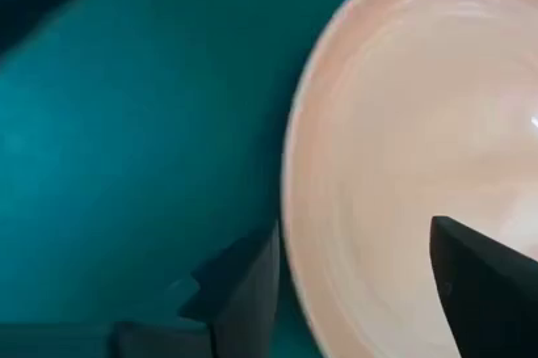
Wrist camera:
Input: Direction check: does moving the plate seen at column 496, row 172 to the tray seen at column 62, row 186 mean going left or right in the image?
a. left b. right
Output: a. left
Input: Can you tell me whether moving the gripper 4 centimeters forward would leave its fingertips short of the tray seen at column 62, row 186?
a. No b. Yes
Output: b. Yes
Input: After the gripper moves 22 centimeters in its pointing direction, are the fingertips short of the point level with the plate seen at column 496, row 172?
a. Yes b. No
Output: b. No
